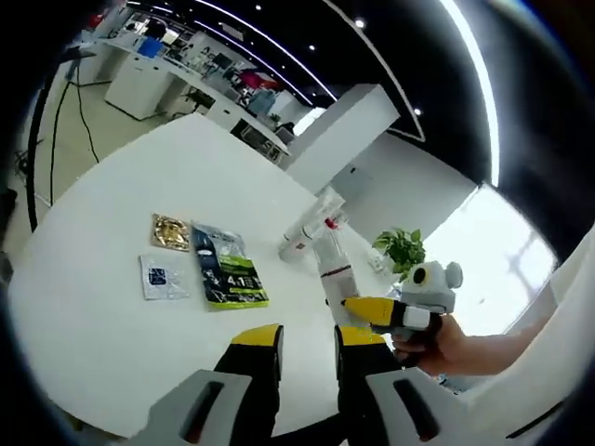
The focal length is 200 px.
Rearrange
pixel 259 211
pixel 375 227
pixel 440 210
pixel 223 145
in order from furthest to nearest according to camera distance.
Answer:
1. pixel 375 227
2. pixel 440 210
3. pixel 223 145
4. pixel 259 211

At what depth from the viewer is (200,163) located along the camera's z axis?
43.9cm

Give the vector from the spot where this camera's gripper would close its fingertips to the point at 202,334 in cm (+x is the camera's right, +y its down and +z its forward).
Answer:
(-11.6, 6.3, 5.6)

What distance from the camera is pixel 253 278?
1.050ft

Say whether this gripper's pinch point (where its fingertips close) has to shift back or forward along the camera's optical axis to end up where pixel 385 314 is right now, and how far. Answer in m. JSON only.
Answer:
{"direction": "forward", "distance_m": 0.043}

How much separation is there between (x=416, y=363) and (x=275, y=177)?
2.935ft

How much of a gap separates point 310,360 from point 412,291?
0.19m

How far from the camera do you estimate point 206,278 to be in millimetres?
241

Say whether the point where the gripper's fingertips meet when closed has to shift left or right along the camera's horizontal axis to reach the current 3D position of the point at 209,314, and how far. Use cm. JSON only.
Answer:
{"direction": "left", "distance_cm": 11.7}

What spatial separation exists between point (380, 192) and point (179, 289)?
3362mm

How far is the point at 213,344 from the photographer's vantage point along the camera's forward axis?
182 millimetres

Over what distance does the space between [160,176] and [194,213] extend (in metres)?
0.11

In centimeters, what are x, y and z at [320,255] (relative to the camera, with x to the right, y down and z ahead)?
(1.6, 2.4, 21.7)

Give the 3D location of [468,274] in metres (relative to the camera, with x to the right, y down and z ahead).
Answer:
(2.042, 0.500, 1.808)

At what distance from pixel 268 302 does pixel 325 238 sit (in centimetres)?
16.1

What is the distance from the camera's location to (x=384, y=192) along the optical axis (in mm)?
3087

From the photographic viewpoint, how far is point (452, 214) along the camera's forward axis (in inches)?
87.33

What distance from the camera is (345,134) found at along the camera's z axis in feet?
8.99

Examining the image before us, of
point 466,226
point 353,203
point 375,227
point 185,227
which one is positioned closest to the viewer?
point 185,227

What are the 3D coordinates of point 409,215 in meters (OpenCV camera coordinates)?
(1.568, -0.299, 2.672)

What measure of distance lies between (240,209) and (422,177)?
3.20 m

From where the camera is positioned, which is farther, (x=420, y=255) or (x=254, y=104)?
(x=254, y=104)

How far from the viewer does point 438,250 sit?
221.1cm

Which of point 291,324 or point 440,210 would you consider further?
point 440,210

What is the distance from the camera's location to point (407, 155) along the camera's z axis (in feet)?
9.97

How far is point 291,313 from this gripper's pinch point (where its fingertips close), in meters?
0.23

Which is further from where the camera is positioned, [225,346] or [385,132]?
[385,132]
